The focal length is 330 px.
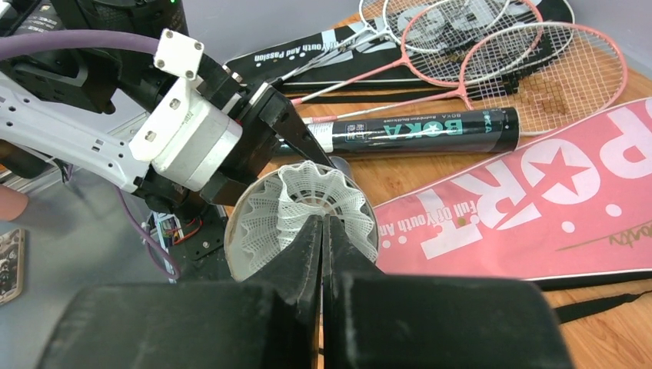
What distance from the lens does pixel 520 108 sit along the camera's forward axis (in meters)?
0.540

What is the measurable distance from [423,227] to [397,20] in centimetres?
45.6

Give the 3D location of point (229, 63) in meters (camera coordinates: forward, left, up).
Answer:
(0.750, 0.212, 0.272)

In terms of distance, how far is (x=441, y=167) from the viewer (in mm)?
533

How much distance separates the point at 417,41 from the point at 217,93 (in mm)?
588

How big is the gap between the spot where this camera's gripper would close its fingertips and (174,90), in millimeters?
94

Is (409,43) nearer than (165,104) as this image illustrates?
No

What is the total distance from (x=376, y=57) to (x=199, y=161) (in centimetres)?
57.2

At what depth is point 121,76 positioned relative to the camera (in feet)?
0.777

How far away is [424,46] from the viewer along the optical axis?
63.4 centimetres

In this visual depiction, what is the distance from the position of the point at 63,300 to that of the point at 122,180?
315mm

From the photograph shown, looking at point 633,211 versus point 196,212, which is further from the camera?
point 196,212

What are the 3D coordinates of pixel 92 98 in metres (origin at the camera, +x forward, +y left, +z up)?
(0.254, 0.179, 0.065)

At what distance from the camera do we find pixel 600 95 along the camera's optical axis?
512 mm

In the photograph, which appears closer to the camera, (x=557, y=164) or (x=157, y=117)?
(x=157, y=117)

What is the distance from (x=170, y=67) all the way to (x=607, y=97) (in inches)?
24.90

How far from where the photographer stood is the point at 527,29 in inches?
22.34

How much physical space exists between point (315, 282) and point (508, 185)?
48.6cm

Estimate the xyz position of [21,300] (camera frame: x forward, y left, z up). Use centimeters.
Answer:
(60.1, 55.4, -21.8)

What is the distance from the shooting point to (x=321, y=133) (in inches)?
21.00

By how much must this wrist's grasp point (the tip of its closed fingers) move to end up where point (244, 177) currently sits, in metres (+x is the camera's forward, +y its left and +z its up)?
(0.101, 0.053, 0.022)

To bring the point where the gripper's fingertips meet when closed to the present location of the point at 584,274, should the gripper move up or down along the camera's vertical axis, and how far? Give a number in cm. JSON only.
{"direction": "down", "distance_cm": 9.7}

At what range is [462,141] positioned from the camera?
19.11 inches

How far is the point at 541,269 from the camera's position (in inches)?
16.75

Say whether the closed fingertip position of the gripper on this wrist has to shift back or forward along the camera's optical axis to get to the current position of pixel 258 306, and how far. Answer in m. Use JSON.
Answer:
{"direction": "back", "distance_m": 0.116}

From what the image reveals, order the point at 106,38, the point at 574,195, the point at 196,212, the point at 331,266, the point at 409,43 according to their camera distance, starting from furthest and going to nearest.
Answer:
1. the point at 409,43
2. the point at 196,212
3. the point at 574,195
4. the point at 106,38
5. the point at 331,266

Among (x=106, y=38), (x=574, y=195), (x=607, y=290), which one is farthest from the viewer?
(x=574, y=195)
